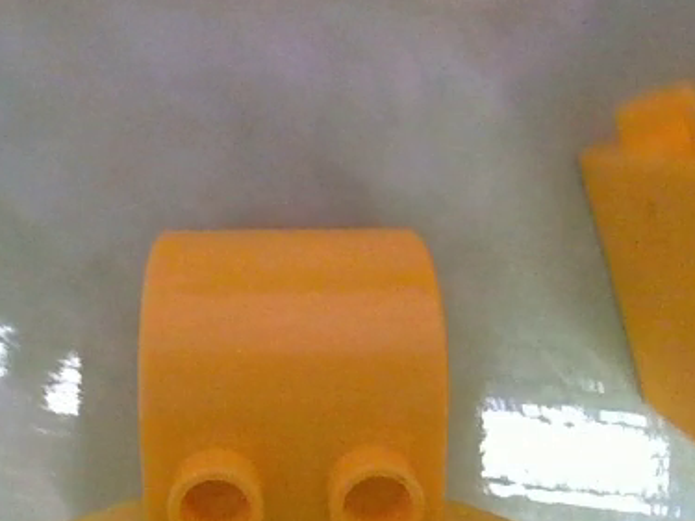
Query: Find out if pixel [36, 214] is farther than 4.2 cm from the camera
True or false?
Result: true
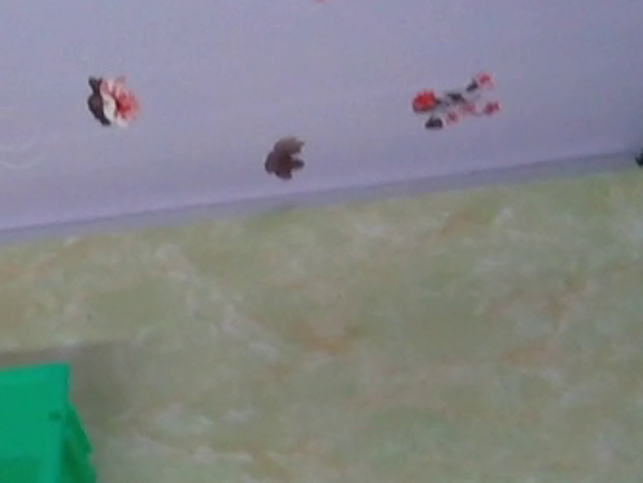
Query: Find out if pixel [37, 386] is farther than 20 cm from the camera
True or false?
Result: true
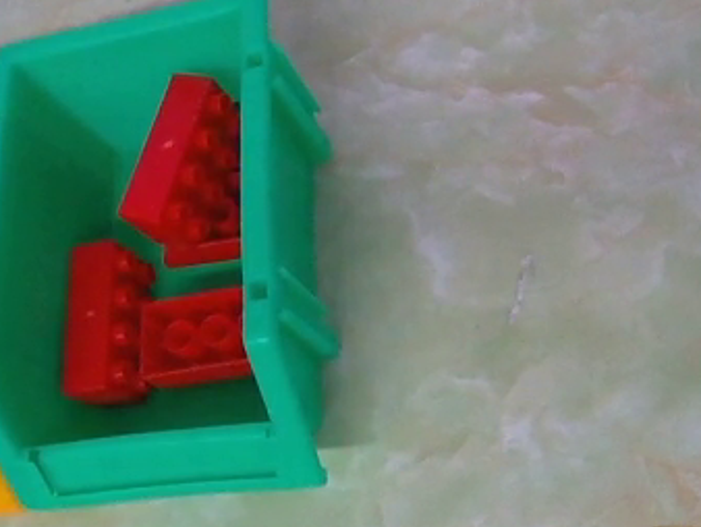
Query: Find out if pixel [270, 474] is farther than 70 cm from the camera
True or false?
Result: false
